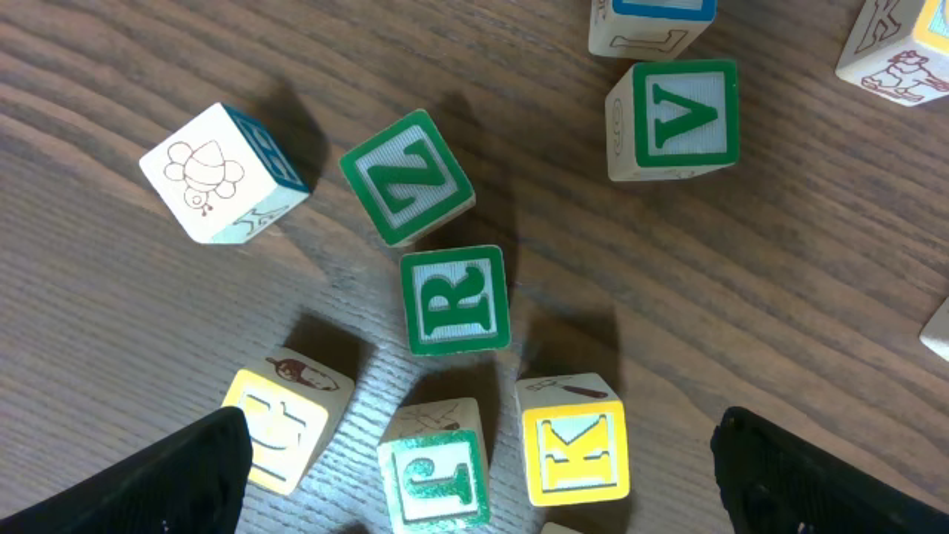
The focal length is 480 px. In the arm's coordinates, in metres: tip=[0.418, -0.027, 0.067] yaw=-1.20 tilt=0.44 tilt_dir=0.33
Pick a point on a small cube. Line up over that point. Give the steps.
Small cube: pixel (568, 405)
Where the gripper would land: (471, 358)
Offset right in the image ≈ 0.028 m
Offset up in the image ≈ -0.007 m
Image right, in the arm's axes = (cos(yaw), sin(yaw)) = (cos(-1.20), sin(-1.20)) = (0.362, -0.932)
Image up, in the arm's axes = (-sin(yaw), cos(yaw)) = (0.932, 0.362)
Move = offset right · image right + offset up · image up = 0.028 · (0.362, -0.932) + (-0.007) · (0.932, 0.362) = (0.004, -0.029) m
Target = tip + move = (0.418, -0.027) + (0.004, -0.029) = (0.422, -0.056) m
Length of the move = √(0.004² + (-0.029)²) = 0.029 m
Lined up before the move (within 0.02 m)? 0.029 ≥ 0.02, so no
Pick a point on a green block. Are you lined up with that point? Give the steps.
Green block: pixel (452, 279)
Where the gripper would land: (471, 358)
Offset right in the image ≈ -0.006 m
Offset up in the image ≈ 0.029 m
Image right, in the arm's axes = (cos(yaw), sin(yaw)) = (cos(-1.20), sin(-1.20)) = (0.362, -0.932)
Image up, in the arm's axes = (-sin(yaw), cos(yaw)) = (0.932, 0.362)
Move = offset right · image right + offset up · image up = -0.006 · (0.362, -0.932) + 0.029 · (0.932, 0.362) = (0.025, 0.016) m
Target = tip + move = (0.418, -0.027) + (0.025, 0.016) = (0.443, -0.011) m
Length of the move = √(0.025² + 0.016²) = 0.030 m
Lined up (within 0.02 m)? 0.030 ≥ 0.02, so no
